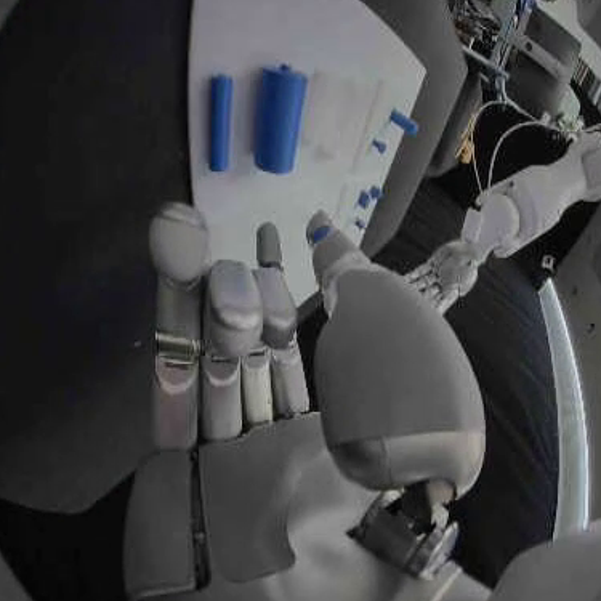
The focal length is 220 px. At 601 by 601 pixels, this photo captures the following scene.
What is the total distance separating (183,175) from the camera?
12.5cm

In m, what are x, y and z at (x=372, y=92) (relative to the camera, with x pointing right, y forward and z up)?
(0.085, 0.202, 0.200)

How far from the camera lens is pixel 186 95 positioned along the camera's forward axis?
3.79 inches

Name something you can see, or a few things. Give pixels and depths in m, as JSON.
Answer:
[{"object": "cylinders", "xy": [279, 117], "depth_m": 0.119}]

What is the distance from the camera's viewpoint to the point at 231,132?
13.2cm

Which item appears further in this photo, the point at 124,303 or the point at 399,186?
the point at 399,186

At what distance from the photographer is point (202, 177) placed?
13.6 cm

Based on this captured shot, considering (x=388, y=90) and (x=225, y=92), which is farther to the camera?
(x=388, y=90)

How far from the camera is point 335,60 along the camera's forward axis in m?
0.14

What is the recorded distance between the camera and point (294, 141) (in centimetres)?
13.5

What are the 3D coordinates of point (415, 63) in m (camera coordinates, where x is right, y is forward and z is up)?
(0.172, 0.217, 0.285)

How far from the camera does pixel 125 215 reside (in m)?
0.11

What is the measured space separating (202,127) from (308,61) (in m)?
0.10

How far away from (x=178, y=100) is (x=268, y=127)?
0.196ft

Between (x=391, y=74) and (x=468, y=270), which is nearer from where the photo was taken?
(x=391, y=74)

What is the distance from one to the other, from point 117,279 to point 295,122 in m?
0.16

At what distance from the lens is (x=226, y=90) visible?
0.09 meters

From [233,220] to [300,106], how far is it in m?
0.10
